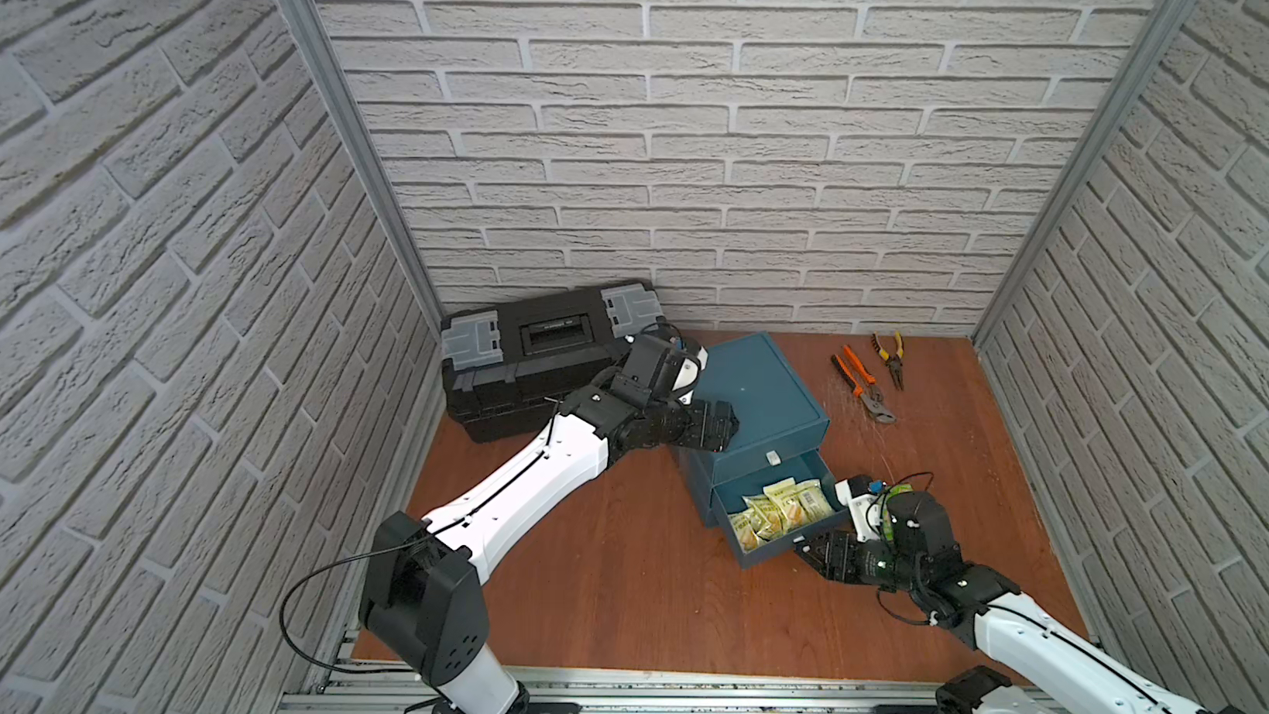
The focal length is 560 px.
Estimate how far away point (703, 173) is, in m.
0.981
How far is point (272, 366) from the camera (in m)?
0.744
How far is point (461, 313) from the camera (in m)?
1.031
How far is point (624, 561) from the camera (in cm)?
91.5
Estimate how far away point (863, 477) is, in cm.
77.6
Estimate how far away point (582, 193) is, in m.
1.012
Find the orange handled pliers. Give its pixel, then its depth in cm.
(864, 385), 114.5 cm
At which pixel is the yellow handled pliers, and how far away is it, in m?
(896, 362), 1.185 m
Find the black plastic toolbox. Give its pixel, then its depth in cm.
(505, 369), 93.8 cm
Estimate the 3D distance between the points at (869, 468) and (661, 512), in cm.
38.6
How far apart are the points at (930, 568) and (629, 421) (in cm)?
38.7
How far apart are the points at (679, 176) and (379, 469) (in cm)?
75.8
